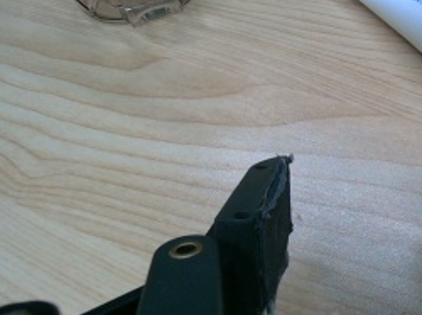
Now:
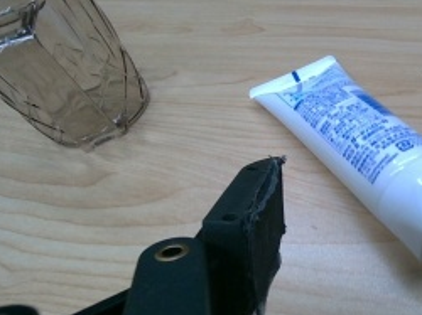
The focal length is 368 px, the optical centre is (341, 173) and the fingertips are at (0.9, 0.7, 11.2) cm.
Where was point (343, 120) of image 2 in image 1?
out of view
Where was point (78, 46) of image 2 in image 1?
out of view
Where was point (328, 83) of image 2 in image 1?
out of view
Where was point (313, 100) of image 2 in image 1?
out of view
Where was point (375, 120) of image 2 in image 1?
out of view
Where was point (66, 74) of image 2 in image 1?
out of view
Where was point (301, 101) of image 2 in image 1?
out of view
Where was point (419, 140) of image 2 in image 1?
out of view
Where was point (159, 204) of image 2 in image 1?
[226, 100]
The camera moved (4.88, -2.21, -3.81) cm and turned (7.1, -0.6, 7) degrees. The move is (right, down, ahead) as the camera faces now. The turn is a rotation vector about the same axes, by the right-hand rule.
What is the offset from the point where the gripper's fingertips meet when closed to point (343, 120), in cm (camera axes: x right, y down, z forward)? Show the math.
Same point in image 1: out of view, so can't triangulate
Depth by eye ≈ 17.2 cm
Right of the camera = (x - centre x) · depth / focal length = (343 - 341) · 17.2 / 368 = 0.1 cm
Down from the camera = (y - centre y) · depth / focal length = (120 - 173) · 17.2 / 368 = -2.5 cm
From the fingertips = (right, down, depth) - fingertips = (0.1, -2.5, 17.2) - (0.9, 0.7, 11.2) = (-0.8, -3.2, 6.0) cm
Between the fingers? no
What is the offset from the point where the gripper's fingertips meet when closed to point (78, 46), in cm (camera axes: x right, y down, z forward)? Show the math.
Same point in image 1: out of view, so can't triangulate
Depth by eye ≈ 19.8 cm
Right of the camera ≈ -14.3 cm
Down from the camera ≈ -6.9 cm
From the fingertips = (right, down, depth) - fingertips = (-14.3, -6.9, 19.8) - (0.9, 0.7, 11.2) = (-15.2, -7.6, 8.6) cm
Between the fingers? no
